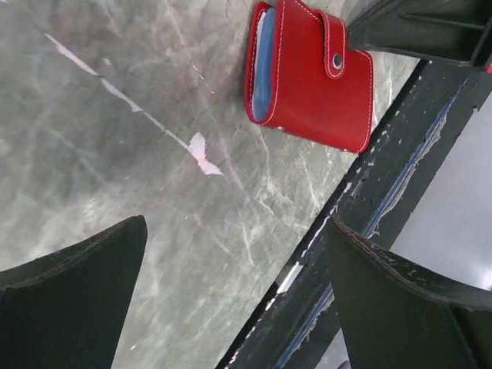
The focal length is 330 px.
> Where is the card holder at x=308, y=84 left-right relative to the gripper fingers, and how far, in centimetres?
It comes to 4.2 centimetres to the right.
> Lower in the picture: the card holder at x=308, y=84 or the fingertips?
In the picture, the fingertips appear lower than the card holder at x=308, y=84.
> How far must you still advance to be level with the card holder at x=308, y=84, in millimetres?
About 92 millimetres along the axis.
